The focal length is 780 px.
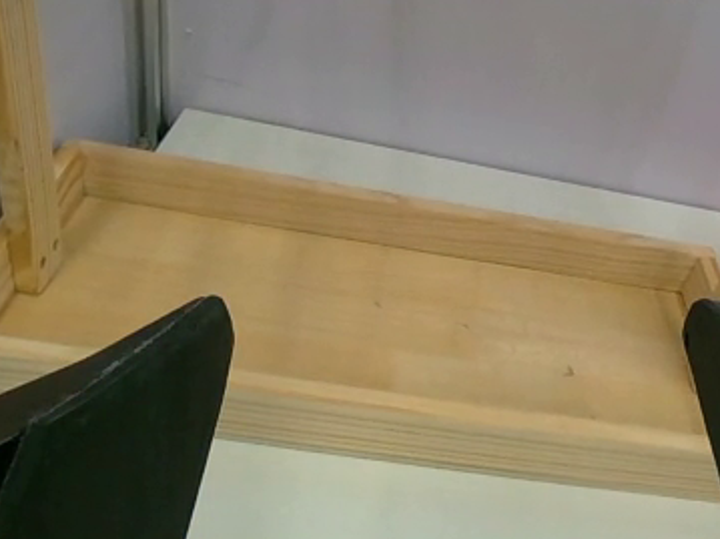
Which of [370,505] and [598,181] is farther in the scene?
[598,181]

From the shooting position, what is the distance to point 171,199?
0.692m

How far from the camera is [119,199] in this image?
2.292 ft

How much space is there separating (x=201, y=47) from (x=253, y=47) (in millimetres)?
52

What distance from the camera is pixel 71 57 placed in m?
0.661

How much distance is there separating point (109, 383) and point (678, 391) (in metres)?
0.575

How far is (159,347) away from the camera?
0.121 meters

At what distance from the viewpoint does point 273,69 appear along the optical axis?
79.2 cm

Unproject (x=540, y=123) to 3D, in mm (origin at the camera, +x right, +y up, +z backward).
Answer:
(186, 151, -785)

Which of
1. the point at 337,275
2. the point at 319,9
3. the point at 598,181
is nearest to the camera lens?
the point at 337,275

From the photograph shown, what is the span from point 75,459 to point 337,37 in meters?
0.706

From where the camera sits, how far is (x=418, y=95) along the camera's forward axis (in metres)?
0.786

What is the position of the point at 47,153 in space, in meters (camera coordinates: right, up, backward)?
(-0.211, 0.080, -0.563)

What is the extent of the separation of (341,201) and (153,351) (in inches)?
22.00

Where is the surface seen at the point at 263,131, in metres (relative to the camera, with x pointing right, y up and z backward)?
(-0.098, 0.144, -0.824)

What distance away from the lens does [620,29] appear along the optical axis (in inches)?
27.76

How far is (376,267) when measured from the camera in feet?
2.210

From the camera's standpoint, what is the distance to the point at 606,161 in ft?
2.634

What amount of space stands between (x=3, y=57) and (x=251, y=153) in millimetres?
322

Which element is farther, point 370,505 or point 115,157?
point 115,157

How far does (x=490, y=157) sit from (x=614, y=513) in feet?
1.377

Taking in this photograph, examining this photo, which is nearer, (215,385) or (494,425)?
(215,385)

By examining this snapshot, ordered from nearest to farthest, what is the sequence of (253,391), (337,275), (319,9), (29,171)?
(253,391), (29,171), (337,275), (319,9)
